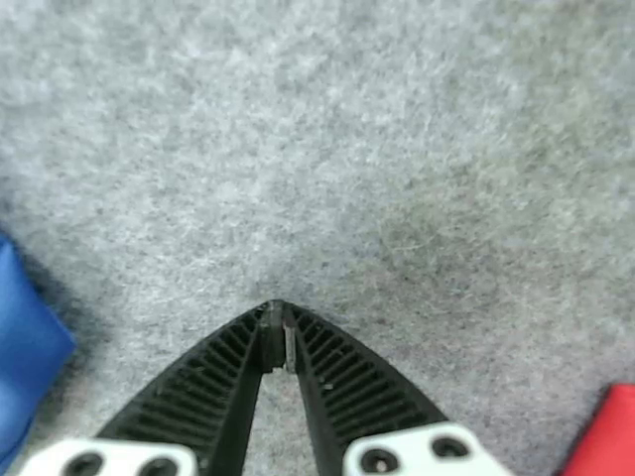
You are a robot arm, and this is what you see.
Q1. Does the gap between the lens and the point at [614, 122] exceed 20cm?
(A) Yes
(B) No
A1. B

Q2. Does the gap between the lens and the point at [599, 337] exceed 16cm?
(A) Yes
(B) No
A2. B

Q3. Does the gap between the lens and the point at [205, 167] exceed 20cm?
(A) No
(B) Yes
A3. A

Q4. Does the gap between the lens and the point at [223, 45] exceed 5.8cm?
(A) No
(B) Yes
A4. B

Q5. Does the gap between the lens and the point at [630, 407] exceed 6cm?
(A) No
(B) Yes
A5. B

